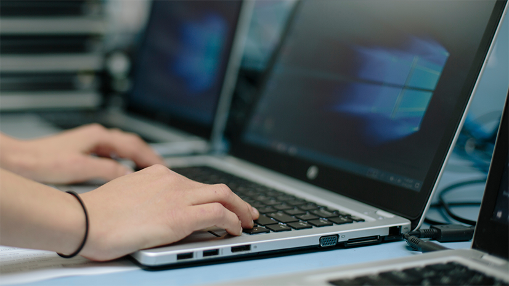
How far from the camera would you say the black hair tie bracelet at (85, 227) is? 499 mm
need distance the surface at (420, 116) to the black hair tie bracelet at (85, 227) 306 mm
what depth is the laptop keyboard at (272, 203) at 627 mm
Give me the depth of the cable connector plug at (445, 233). 573 mm
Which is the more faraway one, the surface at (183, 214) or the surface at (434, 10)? The surface at (434, 10)
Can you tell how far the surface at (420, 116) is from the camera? 619 mm
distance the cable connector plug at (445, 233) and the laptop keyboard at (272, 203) 153 mm
